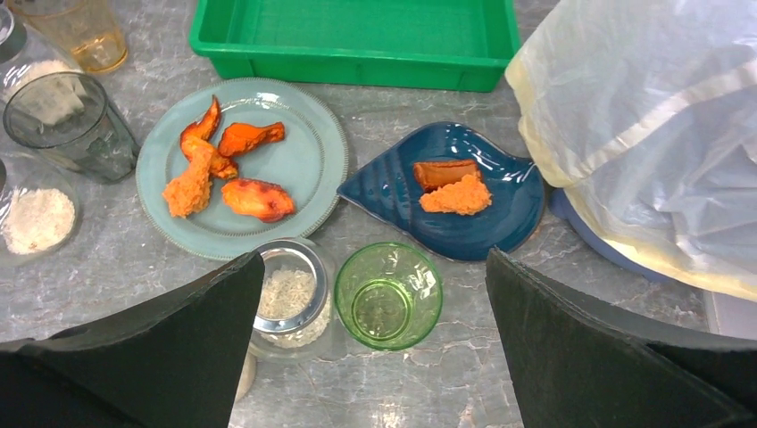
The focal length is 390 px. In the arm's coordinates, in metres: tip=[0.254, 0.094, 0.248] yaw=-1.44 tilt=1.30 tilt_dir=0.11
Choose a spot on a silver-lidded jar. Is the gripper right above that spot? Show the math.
Silver-lidded jar: pixel (293, 325)
Where the gripper would land: (363, 332)
Error right in the picture ≈ -0.050 m
Error up in the picture ≈ -0.007 m
Picture right, in the arm's axes = (cos(yaw), sin(yaw)) = (cos(-1.44), sin(-1.44)) = (0.130, -0.991)
Picture up, in the arm's axes = (-sin(yaw), cos(yaw)) = (0.991, 0.130)
Move = error right × picture right + error up × picture up = -0.050 × (0.130, -0.991) + (-0.007) × (0.991, 0.130) = (-0.013, 0.049) m
New position = tip + move = (0.254, 0.094) + (-0.013, 0.049) = (0.241, 0.143) m
Length of the move = √((-0.013)² + 0.049²) = 0.051 m
Lined up (within 0.02 m)? 0.051 ≥ 0.02, so no
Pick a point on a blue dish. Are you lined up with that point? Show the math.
Blue dish: pixel (382, 189)
Where the gripper would land: (363, 332)
Error right in the picture ≈ 0.019 m
Error up in the picture ≈ 0.144 m
Picture right, in the arm's axes = (cos(yaw), sin(yaw)) = (cos(-1.44), sin(-1.44)) = (0.130, -0.991)
Picture up, in the arm's axes = (-sin(yaw), cos(yaw)) = (0.991, 0.130)
Move = error right × picture right + error up × picture up = 0.019 × (0.130, -0.991) + 0.144 × (0.991, 0.130) = (0.145, 0.000) m
New position = tip + move = (0.254, 0.094) + (0.145, 0.000) = (0.399, 0.094) m
Length of the move = √(0.145² + 0.000²) = 0.145 m
Lined up (within 0.02 m)? 0.145 ≥ 0.02, so no
